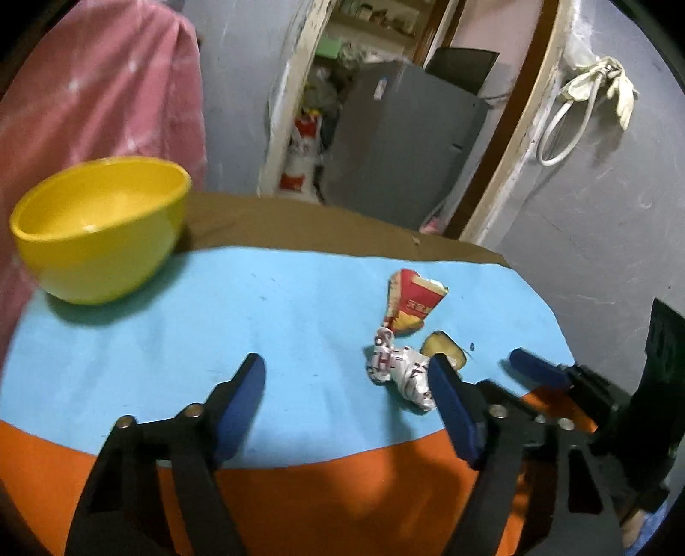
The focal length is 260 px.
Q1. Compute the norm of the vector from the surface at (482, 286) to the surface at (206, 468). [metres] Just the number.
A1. 0.266

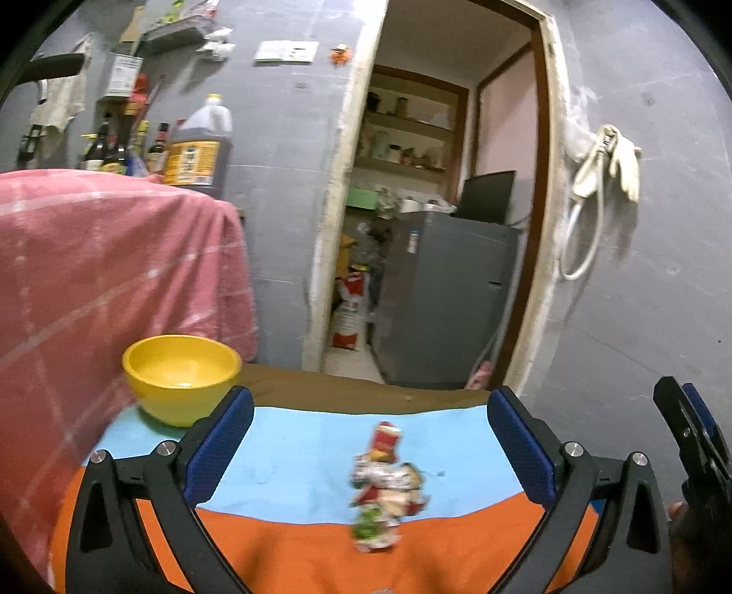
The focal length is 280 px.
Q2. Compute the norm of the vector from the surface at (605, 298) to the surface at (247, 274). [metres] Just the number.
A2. 1.011

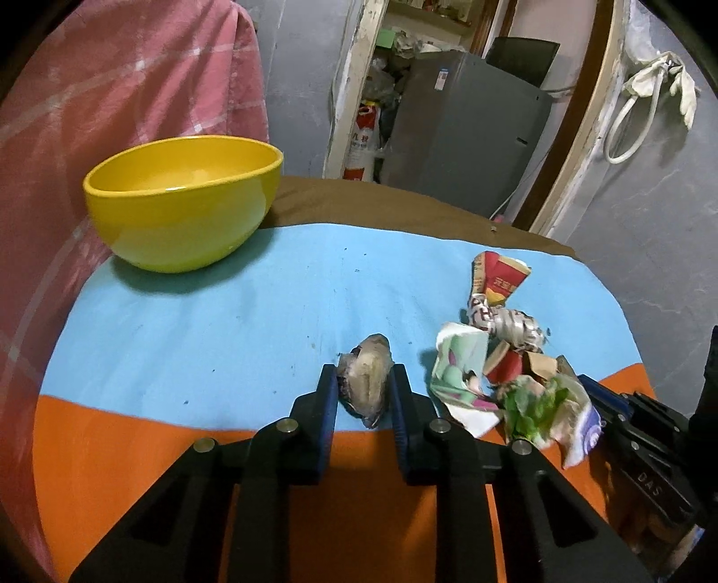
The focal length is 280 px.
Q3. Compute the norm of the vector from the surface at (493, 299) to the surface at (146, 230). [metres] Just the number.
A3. 0.213

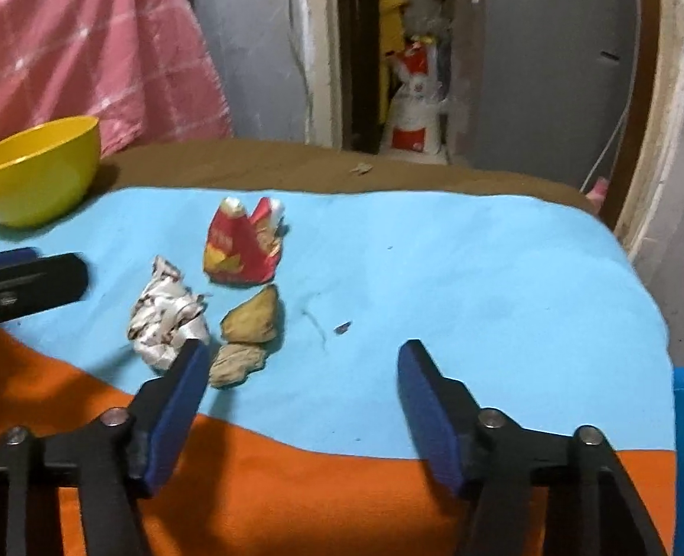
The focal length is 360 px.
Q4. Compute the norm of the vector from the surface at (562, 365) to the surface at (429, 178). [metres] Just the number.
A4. 0.147

